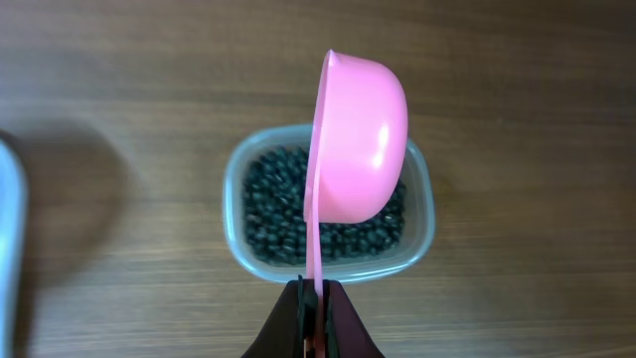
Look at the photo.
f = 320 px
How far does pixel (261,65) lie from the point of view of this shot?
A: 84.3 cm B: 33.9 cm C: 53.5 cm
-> B: 33.9 cm
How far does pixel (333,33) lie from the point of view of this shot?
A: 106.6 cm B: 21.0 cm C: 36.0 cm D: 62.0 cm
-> C: 36.0 cm
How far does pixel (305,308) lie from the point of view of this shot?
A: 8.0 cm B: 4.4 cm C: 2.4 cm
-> A: 8.0 cm
